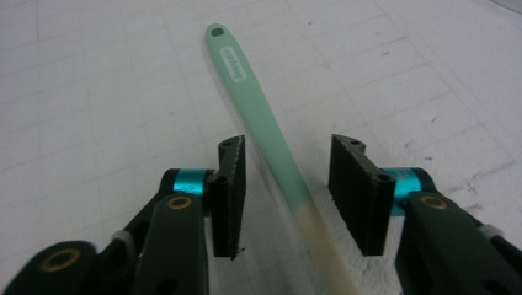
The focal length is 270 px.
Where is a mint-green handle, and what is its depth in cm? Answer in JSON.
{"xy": [240, 80], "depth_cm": 12.8}
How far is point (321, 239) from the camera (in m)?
0.098
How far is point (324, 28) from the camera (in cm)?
14.8
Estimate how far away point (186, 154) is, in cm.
11.7
